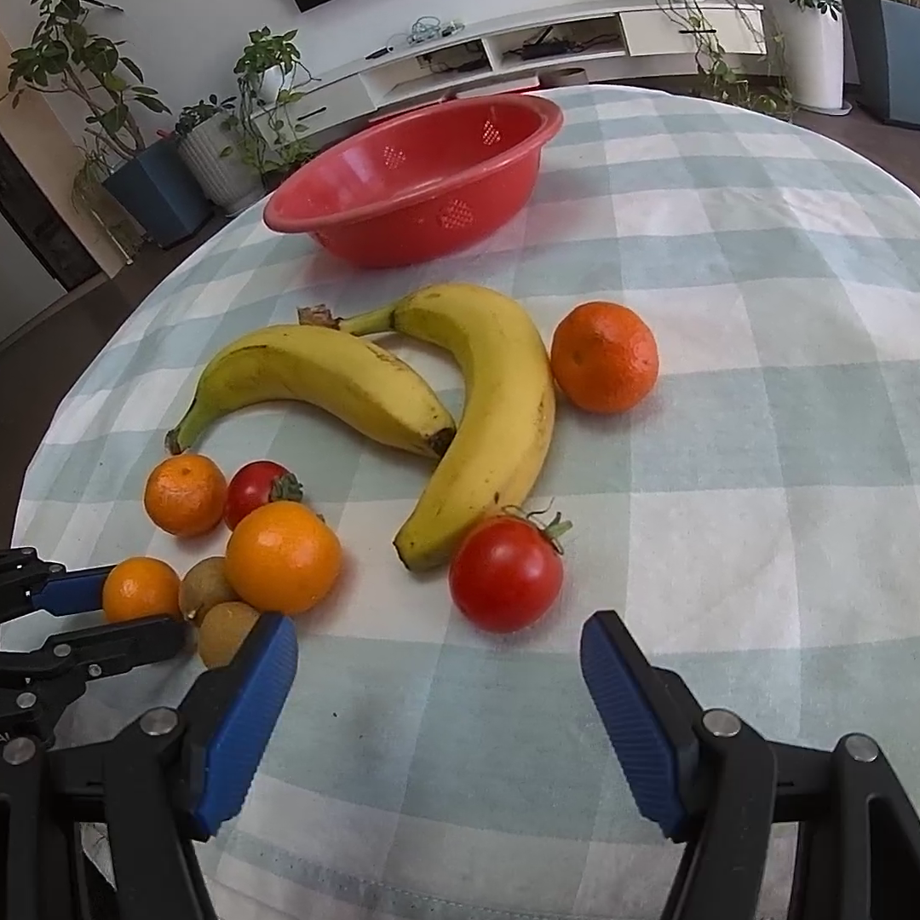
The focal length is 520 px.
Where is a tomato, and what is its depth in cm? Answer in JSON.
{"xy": [507, 564], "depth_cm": 13.2}
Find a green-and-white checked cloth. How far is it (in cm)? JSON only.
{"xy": [828, 518], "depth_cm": 12.6}
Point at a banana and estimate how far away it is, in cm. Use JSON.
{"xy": [336, 371], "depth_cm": 19.9}
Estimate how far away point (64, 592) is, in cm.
17.7
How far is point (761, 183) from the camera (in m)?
0.23
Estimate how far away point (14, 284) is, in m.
2.56
